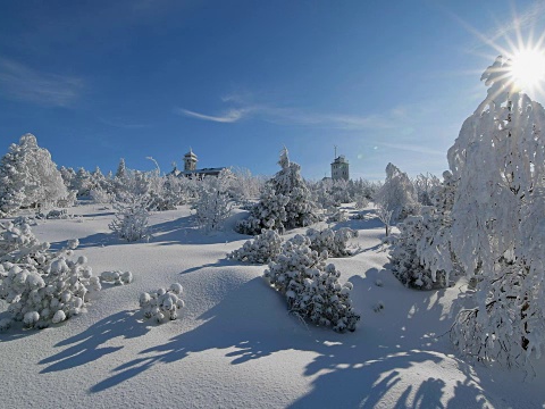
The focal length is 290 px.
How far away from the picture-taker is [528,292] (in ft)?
12.7

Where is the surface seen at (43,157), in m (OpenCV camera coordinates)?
(-11.82, -2.43, 15.41)

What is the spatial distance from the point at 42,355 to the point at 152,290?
1.73 m

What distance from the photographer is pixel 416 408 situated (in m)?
2.56

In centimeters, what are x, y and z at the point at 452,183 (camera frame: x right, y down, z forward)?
(381, -44, 619)

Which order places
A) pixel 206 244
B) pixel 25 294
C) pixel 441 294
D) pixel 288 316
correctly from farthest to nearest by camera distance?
pixel 206 244
pixel 441 294
pixel 288 316
pixel 25 294

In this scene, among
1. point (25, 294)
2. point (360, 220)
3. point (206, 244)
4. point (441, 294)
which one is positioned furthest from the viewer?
point (360, 220)

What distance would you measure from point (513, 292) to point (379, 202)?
14182mm

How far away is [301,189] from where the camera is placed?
46.7ft

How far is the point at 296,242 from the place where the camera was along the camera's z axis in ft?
21.5

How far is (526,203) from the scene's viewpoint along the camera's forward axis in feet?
11.9

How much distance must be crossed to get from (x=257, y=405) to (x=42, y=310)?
10.1ft

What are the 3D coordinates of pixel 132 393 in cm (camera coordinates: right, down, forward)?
(-122, 164, 257)

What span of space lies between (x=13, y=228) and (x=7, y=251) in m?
0.41

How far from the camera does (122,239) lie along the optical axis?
8899mm

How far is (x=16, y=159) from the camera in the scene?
13631mm

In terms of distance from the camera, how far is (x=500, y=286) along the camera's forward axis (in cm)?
399

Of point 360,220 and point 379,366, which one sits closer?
point 379,366

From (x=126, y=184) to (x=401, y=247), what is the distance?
70.5ft

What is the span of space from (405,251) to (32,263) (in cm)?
723

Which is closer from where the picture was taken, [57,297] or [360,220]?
[57,297]

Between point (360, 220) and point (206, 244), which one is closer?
point (206, 244)

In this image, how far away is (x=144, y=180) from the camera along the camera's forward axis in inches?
833
